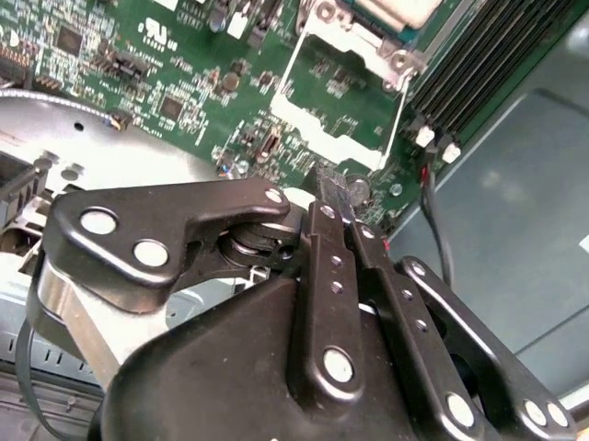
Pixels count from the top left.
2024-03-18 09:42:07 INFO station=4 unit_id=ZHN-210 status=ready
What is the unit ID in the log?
ZHN-210
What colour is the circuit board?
Green
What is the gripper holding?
Nothing that can be clearly seen
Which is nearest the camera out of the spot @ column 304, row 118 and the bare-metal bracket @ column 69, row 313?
Looks like the bare-metal bracket.
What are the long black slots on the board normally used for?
They normally hold memory modules (RAM).
